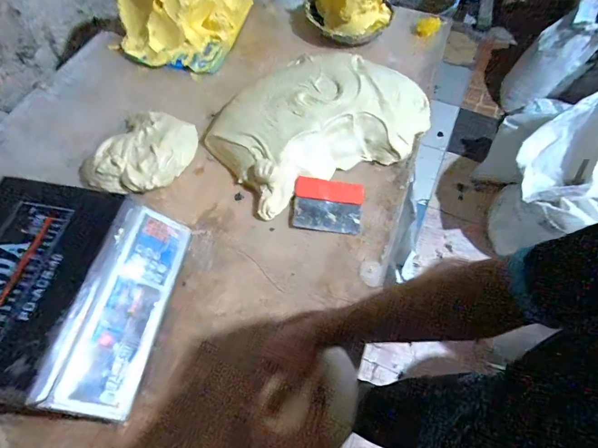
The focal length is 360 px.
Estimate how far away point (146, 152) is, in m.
0.739
